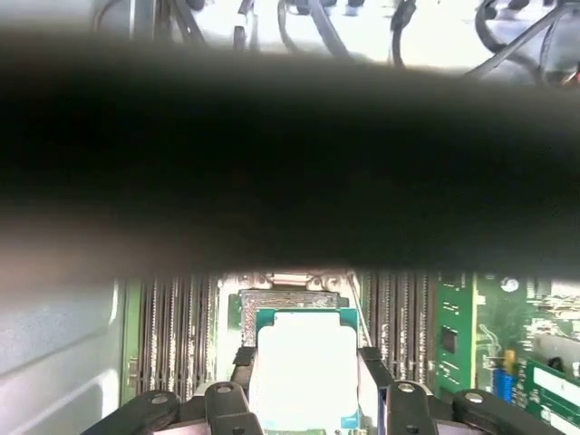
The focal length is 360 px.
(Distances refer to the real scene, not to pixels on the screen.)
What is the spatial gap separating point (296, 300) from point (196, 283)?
0.182ft

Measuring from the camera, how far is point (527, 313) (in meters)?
0.194

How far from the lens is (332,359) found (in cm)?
21.6

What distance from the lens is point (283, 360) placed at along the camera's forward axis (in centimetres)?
21.5

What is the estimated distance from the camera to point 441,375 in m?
0.180

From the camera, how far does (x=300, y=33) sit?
219mm

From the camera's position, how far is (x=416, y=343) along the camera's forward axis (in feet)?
0.629

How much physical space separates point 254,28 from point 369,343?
0.648 feet

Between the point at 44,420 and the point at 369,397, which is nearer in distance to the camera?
the point at 44,420

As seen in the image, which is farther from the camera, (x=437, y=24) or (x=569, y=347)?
(x=437, y=24)

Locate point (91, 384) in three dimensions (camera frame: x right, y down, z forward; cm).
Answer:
(-9.5, 7.9, 17.2)

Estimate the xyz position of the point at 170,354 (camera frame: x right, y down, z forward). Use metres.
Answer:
(-0.063, 0.072, 0.194)

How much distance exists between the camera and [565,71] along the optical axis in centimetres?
20.2

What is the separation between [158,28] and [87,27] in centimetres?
7.1

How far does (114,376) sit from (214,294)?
0.227ft

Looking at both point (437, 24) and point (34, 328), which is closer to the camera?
point (34, 328)

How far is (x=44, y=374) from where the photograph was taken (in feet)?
0.453
